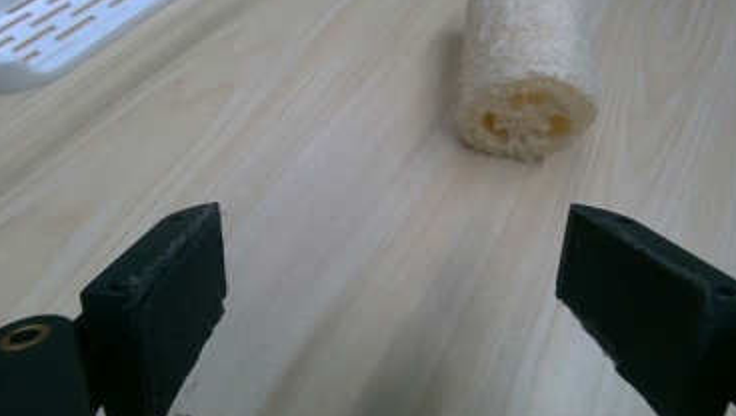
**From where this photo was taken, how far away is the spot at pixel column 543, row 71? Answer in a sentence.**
The camera is 5.5 inches from the spot at pixel column 543, row 71.

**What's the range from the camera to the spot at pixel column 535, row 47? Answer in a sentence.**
Its depth is about 5.7 inches.

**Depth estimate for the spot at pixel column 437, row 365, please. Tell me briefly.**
About 5.4 inches.

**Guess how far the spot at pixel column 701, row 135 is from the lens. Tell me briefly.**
About 7.6 inches.

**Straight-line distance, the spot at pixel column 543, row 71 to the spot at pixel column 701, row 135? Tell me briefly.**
roughly 4.2 inches

